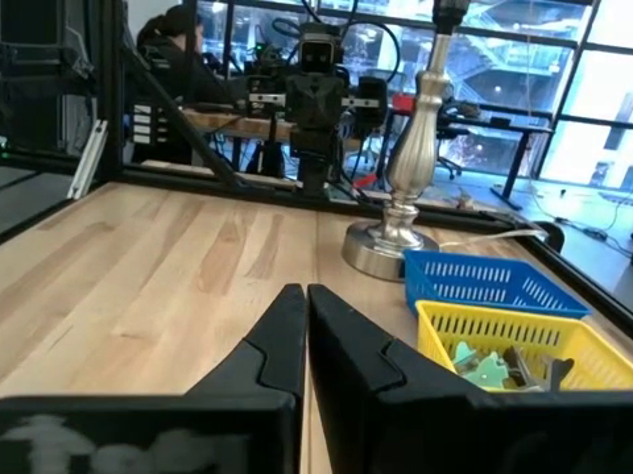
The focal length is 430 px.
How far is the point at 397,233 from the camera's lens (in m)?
0.56

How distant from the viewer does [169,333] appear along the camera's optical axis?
371 millimetres

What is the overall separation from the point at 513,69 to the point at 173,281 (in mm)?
4142

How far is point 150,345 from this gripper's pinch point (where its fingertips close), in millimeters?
289

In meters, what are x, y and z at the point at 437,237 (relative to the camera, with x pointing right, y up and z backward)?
(0.197, -0.001, -0.733)

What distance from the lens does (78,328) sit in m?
0.35

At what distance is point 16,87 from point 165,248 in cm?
46.3

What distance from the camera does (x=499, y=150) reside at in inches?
161.67

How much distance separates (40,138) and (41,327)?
1.838 ft

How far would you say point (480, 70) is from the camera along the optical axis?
12.750 feet

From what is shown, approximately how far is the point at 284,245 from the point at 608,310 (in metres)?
0.41

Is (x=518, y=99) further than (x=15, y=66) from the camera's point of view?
Yes

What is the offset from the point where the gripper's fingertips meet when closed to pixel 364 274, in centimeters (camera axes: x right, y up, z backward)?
(6.0, -2.9, -44.3)

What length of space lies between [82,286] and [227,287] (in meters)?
0.15

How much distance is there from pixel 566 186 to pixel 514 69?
1.21 meters

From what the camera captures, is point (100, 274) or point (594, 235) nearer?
point (100, 274)

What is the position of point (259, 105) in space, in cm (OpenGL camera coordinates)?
(-7.8, 17.7, -57.6)

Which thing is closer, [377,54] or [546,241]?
[546,241]

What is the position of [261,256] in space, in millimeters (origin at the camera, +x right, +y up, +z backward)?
(-72, -25, -554)

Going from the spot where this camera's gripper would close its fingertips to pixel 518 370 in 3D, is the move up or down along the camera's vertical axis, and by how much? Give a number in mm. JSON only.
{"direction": "down", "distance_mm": 93}

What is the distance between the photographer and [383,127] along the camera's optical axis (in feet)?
1.97

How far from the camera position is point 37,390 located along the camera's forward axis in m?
0.28

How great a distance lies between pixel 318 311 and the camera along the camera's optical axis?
93mm

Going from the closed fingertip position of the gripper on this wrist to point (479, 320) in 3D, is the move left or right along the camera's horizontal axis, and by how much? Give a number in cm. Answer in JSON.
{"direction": "right", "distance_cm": 14.2}

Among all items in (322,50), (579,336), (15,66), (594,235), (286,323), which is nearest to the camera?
(286,323)

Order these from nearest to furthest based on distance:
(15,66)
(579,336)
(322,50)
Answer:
(579,336)
(322,50)
(15,66)

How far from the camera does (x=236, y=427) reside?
35 millimetres
